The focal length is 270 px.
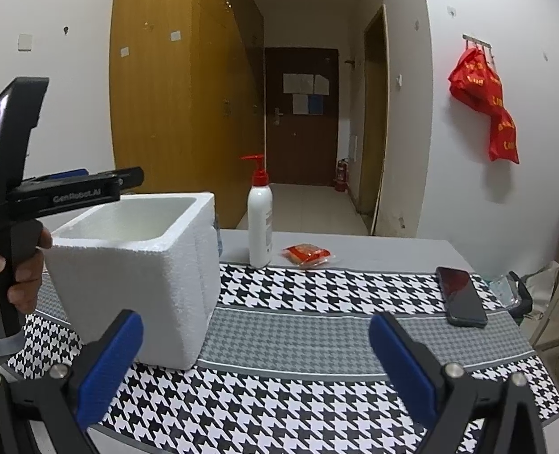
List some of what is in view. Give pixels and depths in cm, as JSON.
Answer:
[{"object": "houndstooth tablecloth", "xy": [299, 398], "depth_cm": 25.1}, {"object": "foam box", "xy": [166, 283], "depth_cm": 22.3}, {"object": "red packet", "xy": [306, 254], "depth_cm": 50.9}, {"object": "black phone", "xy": [460, 296], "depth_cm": 39.0}, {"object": "white pump bottle", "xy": [259, 220], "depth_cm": 46.3}]

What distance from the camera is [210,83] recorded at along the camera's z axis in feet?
5.24

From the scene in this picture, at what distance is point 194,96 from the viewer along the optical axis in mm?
1383

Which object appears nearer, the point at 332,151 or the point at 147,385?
the point at 147,385

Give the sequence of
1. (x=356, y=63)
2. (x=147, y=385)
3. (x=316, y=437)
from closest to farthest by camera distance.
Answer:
(x=316, y=437)
(x=147, y=385)
(x=356, y=63)

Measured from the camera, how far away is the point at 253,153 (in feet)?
10.47

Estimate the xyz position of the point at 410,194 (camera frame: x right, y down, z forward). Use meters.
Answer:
(0.797, -0.198, 1.514)

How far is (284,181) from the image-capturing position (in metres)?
4.10

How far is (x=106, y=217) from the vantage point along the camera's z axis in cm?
32.8

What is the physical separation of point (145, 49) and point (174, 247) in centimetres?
162.2

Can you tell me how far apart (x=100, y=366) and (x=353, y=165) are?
352.2 centimetres

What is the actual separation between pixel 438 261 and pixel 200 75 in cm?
156.1

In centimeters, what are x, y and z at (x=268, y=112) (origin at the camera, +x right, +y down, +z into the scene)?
(-13.9, -165.8, 373.0)

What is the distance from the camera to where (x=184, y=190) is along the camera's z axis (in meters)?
1.56

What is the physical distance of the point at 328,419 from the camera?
0.739 feet

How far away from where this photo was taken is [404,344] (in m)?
0.09

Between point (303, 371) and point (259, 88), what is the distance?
356.5cm

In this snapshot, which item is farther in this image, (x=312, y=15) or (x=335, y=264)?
(x=312, y=15)
